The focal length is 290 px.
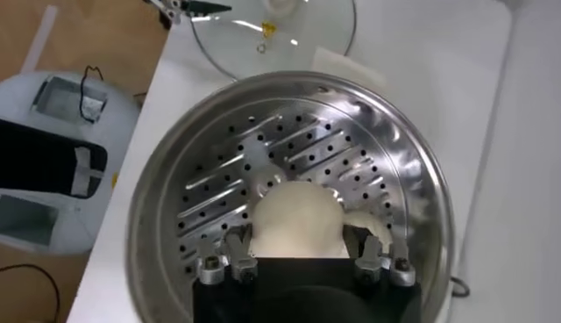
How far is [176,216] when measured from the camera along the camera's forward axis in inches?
12.00

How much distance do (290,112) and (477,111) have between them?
41.3 cm

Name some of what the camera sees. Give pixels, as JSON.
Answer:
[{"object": "cream-white baozi", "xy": [296, 215]}]

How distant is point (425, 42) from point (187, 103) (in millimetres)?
443

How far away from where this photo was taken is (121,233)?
43.6cm

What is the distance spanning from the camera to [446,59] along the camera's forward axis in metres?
0.532

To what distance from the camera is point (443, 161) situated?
518mm

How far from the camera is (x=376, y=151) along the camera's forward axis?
12.85 inches

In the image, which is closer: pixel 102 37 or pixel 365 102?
pixel 365 102

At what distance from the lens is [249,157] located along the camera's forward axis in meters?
0.320

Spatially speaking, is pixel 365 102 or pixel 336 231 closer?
pixel 336 231

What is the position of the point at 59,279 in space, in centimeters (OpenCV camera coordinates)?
(-79.5, 41.3, 100.7)

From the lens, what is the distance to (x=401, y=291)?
0.139 meters

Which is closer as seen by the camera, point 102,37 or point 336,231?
point 336,231

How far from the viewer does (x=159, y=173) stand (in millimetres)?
256

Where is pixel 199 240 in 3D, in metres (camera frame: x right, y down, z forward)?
(-0.090, 0.082, 0.306)

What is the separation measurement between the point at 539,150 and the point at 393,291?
449 mm

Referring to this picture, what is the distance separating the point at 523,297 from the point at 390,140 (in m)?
0.351
